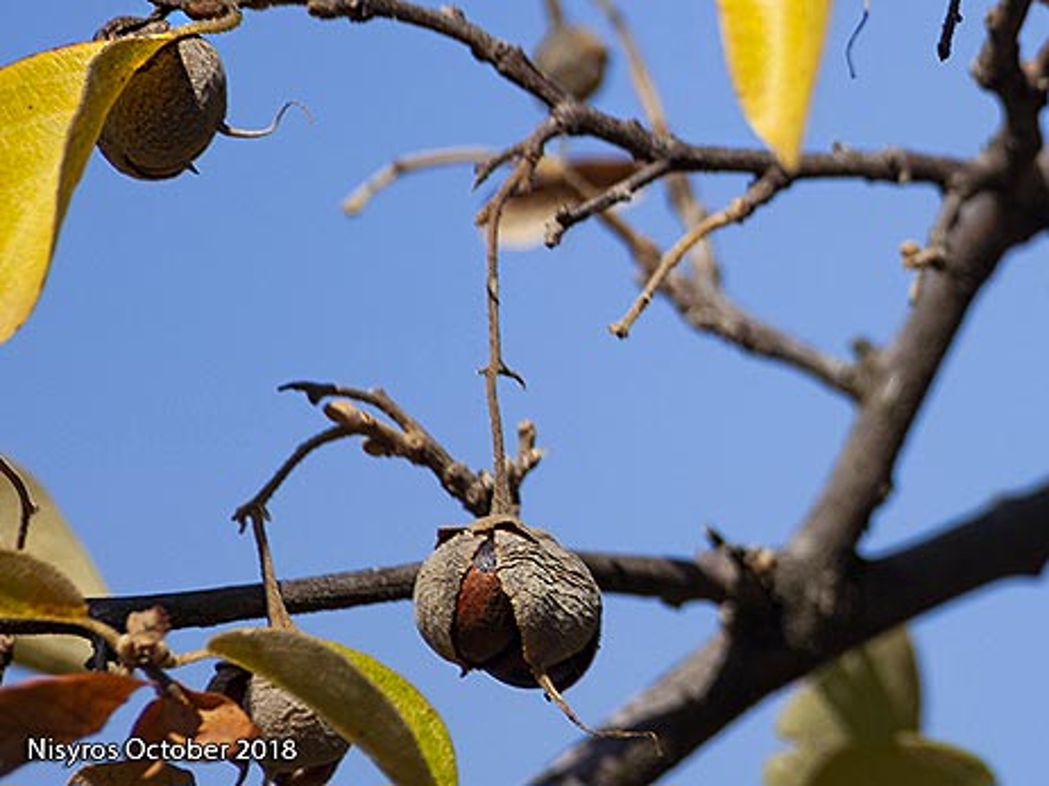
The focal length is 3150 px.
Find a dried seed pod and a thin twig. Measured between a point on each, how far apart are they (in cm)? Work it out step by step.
Dried seed pod: at (508, 603), depth: about 28.4 cm
Thin twig: at (497, 352), depth: about 29.5 cm
Offset across the image: about 2.2 cm
Depth offset = 29.5 - 28.4 = 1.1 cm
Distance = sqrt(offset across the image^2 + depth offset^2) = sqrt(2.2^2 + 1.1^2) = 2.5 cm
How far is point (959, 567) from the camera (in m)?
0.373
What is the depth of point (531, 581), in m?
0.285
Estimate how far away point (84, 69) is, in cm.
28.8
